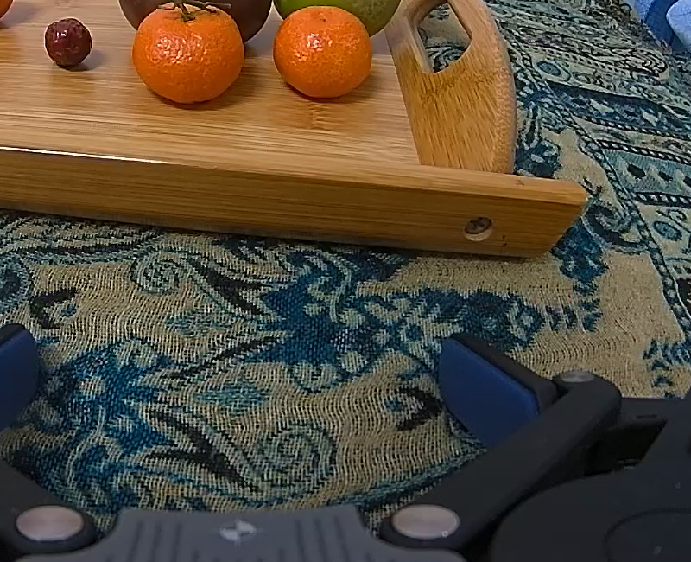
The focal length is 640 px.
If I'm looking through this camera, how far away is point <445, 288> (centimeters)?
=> 18.4
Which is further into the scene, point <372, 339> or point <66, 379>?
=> point <372, 339>
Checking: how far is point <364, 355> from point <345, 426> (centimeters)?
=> 2.2
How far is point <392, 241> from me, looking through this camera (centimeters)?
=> 18.6
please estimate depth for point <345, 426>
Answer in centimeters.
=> 14.8
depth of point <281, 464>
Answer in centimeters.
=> 13.9
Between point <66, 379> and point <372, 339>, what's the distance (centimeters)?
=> 7.7
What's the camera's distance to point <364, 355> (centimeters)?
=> 16.3
